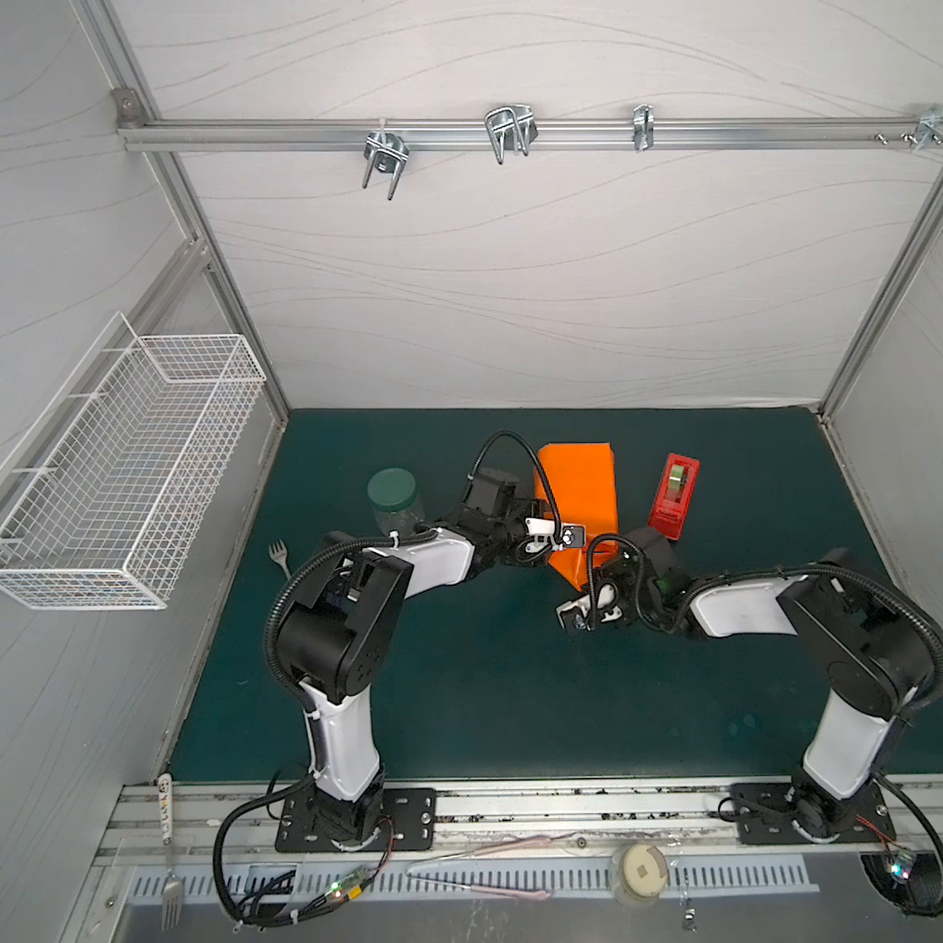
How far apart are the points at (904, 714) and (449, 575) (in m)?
0.48
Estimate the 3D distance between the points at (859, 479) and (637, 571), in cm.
68.0
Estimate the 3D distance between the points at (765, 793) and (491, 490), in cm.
55.1
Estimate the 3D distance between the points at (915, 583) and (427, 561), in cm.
89.6
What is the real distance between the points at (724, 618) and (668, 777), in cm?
28.4
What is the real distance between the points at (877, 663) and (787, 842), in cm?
40.0
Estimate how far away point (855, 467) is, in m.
1.21
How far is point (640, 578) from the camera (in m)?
0.77
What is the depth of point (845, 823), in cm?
65.7
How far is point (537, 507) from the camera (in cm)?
89.6
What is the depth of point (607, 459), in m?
1.06
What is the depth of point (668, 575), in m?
0.78
